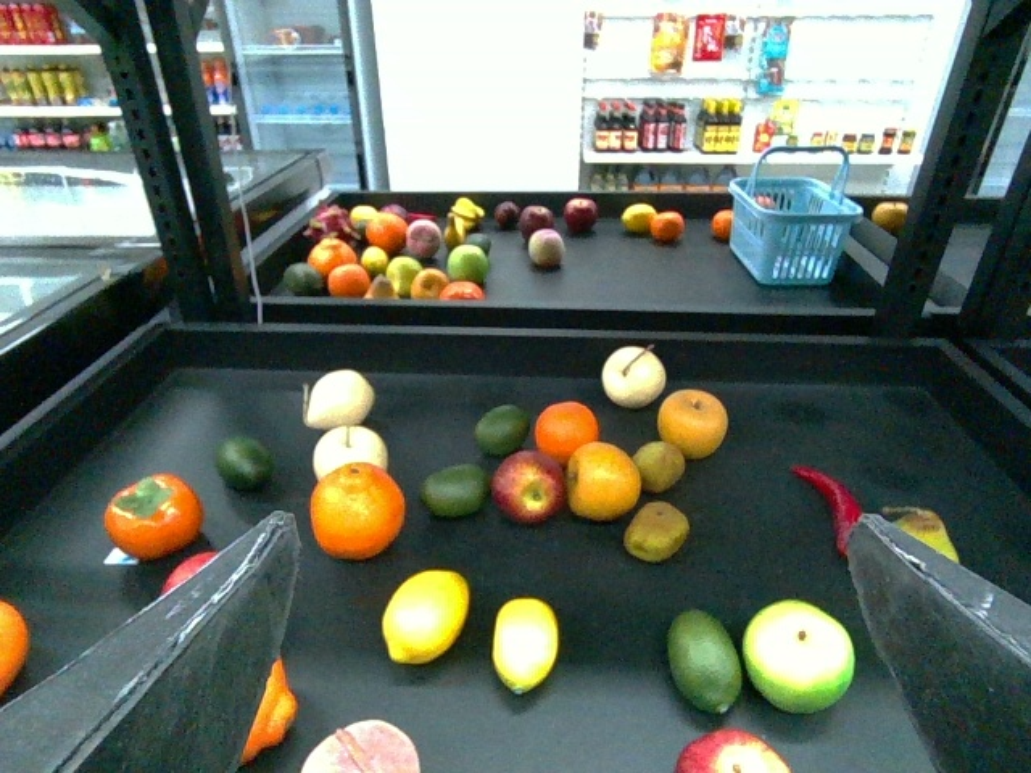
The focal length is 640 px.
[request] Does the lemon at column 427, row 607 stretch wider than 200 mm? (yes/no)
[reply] no
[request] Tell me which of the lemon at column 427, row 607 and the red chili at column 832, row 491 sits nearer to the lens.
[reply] The lemon is closer to the camera.
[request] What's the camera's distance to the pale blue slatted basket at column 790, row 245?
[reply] The pale blue slatted basket at column 790, row 245 sits about 1327 mm away.
